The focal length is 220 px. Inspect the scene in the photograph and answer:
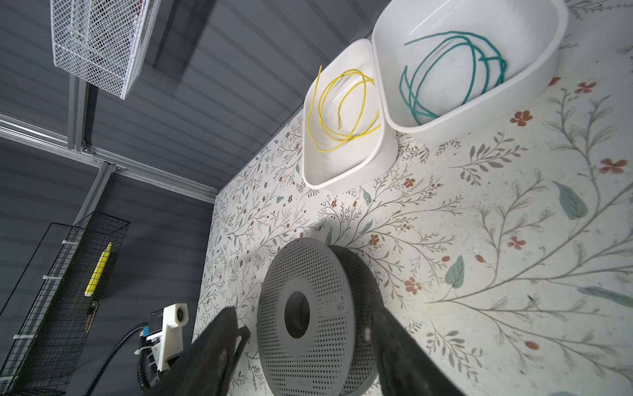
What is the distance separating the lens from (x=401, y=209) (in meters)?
0.307

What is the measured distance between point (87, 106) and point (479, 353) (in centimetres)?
93.7

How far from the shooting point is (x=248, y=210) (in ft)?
2.193

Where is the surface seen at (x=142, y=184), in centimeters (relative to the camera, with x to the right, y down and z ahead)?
(-60.9, -3.0, 83.3)

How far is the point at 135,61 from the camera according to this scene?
1.342ft

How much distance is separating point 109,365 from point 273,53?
0.884m

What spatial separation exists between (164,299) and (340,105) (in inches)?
31.09

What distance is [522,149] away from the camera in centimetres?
22.7

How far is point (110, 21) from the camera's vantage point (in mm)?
353

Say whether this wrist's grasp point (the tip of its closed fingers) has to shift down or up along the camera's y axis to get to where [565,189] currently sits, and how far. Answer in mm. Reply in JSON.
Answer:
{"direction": "up", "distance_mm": 53}

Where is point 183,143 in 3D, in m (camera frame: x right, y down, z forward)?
(-0.414, -0.157, 0.758)

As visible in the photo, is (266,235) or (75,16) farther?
(266,235)

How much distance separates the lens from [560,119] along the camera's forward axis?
0.212m

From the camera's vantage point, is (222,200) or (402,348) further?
(222,200)

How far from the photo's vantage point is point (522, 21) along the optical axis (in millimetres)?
253

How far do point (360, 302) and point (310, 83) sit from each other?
0.521m

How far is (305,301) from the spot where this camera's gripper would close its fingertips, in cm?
27.1

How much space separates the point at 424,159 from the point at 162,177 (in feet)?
3.015

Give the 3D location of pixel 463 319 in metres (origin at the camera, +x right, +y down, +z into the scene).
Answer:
(0.159, 0.119, 0.223)

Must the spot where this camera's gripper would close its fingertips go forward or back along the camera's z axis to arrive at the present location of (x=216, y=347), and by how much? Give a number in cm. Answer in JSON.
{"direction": "back", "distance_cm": 2.0}

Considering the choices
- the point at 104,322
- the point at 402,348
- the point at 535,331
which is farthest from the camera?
the point at 104,322

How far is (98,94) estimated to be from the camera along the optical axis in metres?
0.591

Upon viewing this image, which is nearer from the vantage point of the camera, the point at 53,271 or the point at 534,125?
the point at 534,125

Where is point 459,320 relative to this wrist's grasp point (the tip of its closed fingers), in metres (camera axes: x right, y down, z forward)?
(0.158, 0.071, 0.131)

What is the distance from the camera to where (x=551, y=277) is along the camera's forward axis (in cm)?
18.8

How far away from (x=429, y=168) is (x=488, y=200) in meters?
0.077

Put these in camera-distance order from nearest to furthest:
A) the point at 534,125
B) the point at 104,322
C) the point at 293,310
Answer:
the point at 534,125 < the point at 293,310 < the point at 104,322
